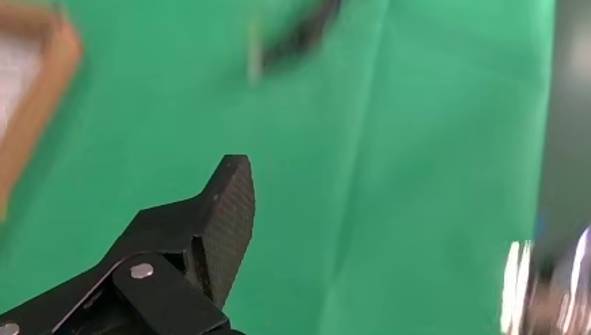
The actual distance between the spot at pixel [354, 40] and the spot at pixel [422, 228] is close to 16.6 centimeters.
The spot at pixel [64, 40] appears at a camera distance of 46.5 centimeters.
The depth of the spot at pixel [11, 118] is 44.1 centimeters.
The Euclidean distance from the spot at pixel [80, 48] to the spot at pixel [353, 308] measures 28.7 centimeters.
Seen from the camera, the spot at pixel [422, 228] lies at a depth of 42.4 centimeters.
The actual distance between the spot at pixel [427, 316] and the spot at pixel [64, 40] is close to 33.0 centimeters.
